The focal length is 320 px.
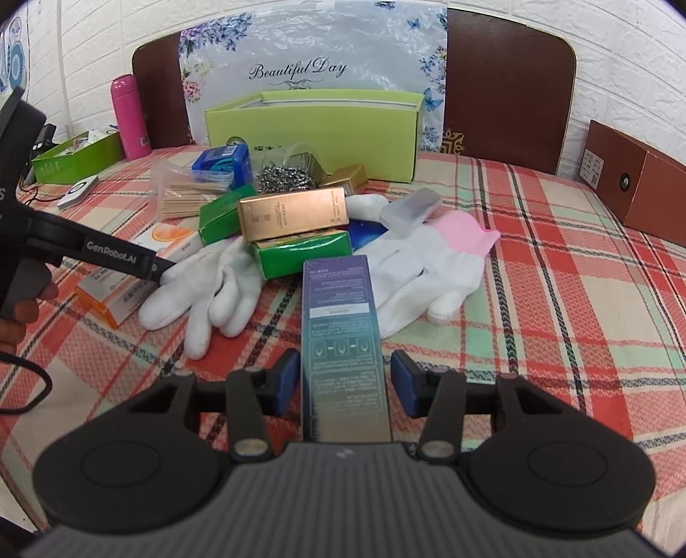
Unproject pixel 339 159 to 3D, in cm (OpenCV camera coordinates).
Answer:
(-0.6, -14.4, 35.7)

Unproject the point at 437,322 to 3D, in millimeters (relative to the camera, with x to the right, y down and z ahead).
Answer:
(61, 27, 200)

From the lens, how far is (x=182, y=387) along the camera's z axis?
0.078 m

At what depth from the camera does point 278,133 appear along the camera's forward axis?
35.3cm

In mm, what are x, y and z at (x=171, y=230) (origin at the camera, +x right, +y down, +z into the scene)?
(-161, -47, 263)

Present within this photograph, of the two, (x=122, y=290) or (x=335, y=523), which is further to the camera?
(x=122, y=290)

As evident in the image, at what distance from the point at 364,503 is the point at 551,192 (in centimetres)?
44.3

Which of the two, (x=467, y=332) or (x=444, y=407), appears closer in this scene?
(x=444, y=407)

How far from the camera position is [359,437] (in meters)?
0.109

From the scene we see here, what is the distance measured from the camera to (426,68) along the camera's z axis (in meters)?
0.390

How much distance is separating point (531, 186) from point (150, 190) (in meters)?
0.528

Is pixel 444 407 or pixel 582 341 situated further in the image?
pixel 582 341

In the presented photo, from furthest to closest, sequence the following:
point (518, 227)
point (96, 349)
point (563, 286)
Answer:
point (518, 227) → point (563, 286) → point (96, 349)

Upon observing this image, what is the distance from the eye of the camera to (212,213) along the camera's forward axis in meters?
0.275

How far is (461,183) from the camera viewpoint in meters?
0.362

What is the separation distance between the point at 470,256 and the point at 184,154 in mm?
517

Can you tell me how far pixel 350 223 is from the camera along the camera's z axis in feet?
0.842

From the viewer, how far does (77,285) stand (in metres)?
0.195

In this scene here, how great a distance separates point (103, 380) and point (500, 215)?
1.274 ft

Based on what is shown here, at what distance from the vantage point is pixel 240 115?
345 millimetres

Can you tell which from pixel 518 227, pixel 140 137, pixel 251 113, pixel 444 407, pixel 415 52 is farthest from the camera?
pixel 140 137

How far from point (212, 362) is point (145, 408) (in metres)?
0.112
